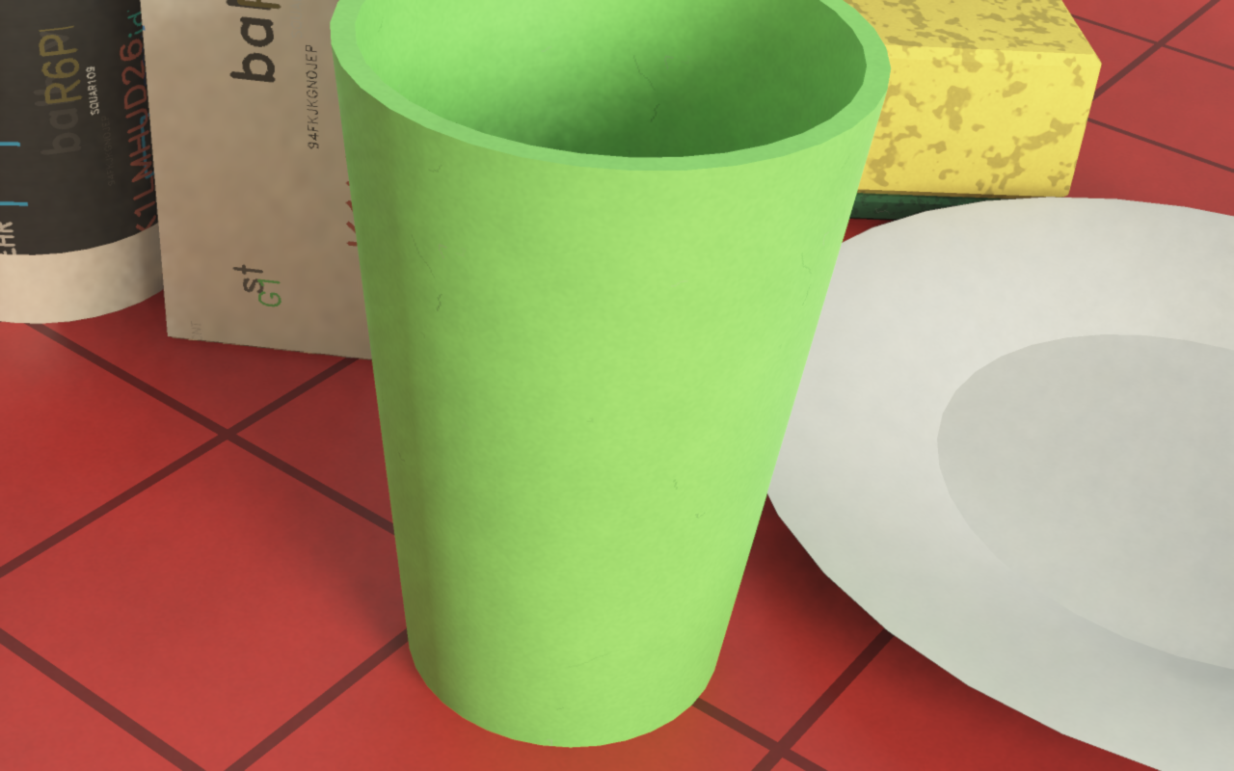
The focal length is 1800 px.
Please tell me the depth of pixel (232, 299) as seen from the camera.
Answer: 33.0 cm
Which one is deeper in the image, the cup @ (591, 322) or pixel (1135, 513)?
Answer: pixel (1135, 513)
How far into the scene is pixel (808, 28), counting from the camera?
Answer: 23.9 cm
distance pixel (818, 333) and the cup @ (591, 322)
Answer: 13.0 cm
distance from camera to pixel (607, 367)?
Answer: 21.3 cm
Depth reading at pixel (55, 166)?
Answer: 32.0 cm
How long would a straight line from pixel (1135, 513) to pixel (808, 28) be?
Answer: 11.7 cm
